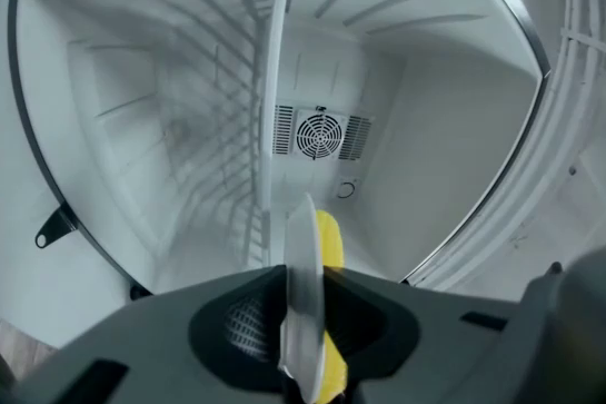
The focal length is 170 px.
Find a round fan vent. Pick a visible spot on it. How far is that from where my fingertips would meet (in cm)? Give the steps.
Where the fingertips would meet: pixel (317, 262), depth ≈ 11.0 cm
Round fan vent: pixel (320, 134), depth ≈ 27.5 cm
Forward = object depth − fingertip depth = 27.5 − 11.0 = 16.5 cm
Right of the fingertips ≈ 1.6 cm
Down from the fingertips ≈ -14.1 cm
Straight-line distance = √(forward² + right² + down²) = √(16.5² + 1.6² + (-14.1)²) = 21.8 cm
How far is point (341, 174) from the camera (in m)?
0.352
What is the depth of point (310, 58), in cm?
21.3
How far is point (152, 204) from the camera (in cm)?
19.2
